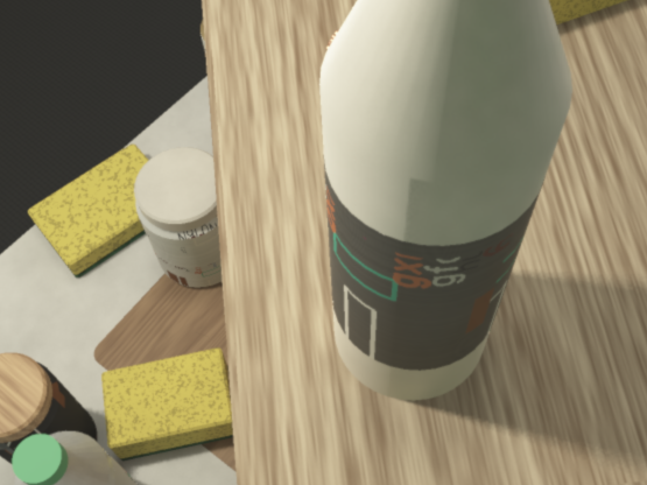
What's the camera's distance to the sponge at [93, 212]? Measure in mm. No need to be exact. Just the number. 711
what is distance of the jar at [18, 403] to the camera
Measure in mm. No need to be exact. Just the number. 527
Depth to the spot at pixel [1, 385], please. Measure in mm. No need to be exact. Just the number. 534
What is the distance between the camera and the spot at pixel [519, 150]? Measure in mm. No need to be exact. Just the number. 231
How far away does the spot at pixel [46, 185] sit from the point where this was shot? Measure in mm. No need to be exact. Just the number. 1717
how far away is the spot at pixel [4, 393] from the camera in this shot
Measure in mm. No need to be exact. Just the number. 531
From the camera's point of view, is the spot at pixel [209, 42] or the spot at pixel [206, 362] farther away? spot at pixel [206, 362]
